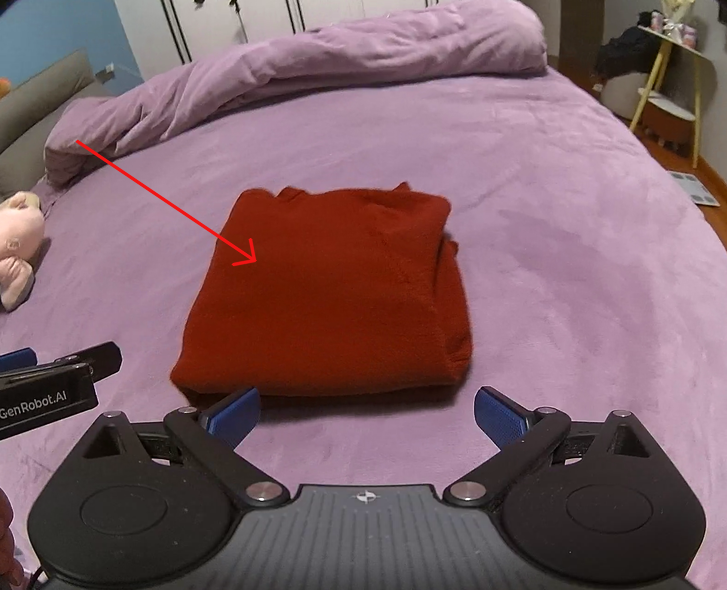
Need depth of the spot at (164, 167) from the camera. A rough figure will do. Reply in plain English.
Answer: I'd estimate 64 centimeters.
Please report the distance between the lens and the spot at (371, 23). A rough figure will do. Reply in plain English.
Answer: It's roughly 68 centimeters from the lens.
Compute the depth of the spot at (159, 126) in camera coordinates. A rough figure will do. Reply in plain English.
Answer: Depth: 77 centimeters.
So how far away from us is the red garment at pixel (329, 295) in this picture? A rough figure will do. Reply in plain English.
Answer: Its depth is about 25 centimeters.
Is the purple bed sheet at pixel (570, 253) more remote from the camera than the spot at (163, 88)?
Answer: no
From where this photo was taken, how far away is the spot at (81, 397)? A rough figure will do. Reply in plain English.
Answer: 12 centimeters, roughly.
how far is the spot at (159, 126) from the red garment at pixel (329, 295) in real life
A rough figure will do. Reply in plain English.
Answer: Somewhere around 90 centimeters.
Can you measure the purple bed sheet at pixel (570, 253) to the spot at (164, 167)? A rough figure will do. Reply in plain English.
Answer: Somewhere around 77 centimeters.
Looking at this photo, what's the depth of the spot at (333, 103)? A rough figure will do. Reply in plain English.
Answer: About 66 centimeters.
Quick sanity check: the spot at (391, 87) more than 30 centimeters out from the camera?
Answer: yes
